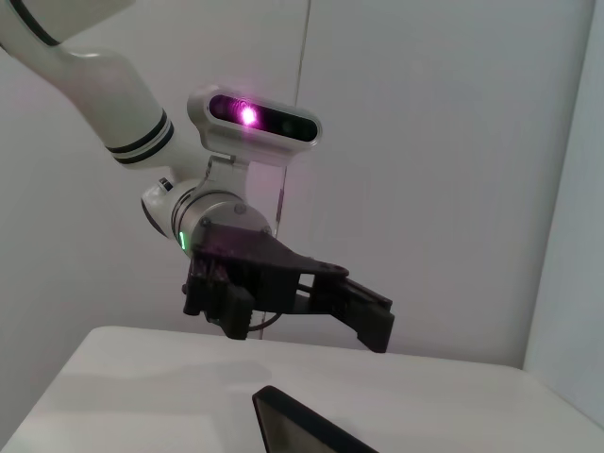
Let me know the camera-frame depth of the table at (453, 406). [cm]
65.4

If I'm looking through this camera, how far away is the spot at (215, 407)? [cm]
55.0

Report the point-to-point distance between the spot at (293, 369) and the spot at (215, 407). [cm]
13.6

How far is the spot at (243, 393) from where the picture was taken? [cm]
58.9

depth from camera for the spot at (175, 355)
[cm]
65.1

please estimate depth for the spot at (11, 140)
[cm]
69.2

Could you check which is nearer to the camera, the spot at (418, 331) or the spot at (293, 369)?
spot at (293, 369)

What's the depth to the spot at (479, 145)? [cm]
75.6

